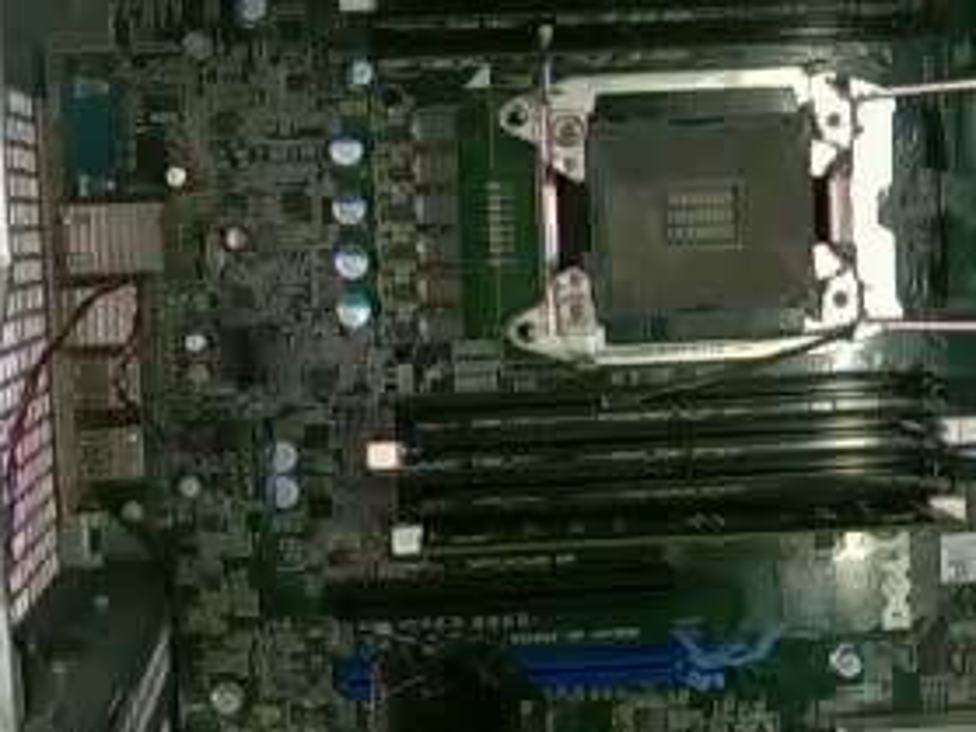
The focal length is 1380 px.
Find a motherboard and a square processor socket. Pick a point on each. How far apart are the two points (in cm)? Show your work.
Motherboard: pixel (680, 285), depth ~ 36.0 cm
Square processor socket: pixel (704, 190), depth ~ 36.0 cm
Gap across the image ~ 2.5 cm
Depth gap = 36.0 - 36.0 = 0.0 cm
Total distance = sqrt(gap across the image**2 + depth gap**2) = sqrt(2.5**2 + 0.0**2) = 2.5 cm
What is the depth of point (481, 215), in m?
0.359
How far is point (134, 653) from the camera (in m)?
0.306
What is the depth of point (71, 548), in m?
0.326
